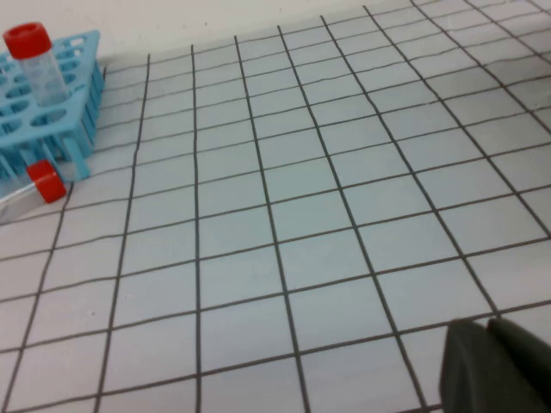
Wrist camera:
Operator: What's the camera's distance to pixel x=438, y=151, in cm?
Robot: The range from the camera to pixel x=438, y=151 is 35.8 cm.
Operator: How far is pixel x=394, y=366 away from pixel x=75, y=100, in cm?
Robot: A straight line from pixel x=394, y=366 to pixel x=75, y=100 would be 30.4 cm long.
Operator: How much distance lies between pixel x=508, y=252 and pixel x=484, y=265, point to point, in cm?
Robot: The direct distance between pixel x=508, y=252 and pixel x=484, y=265 works out to 1.6 cm.
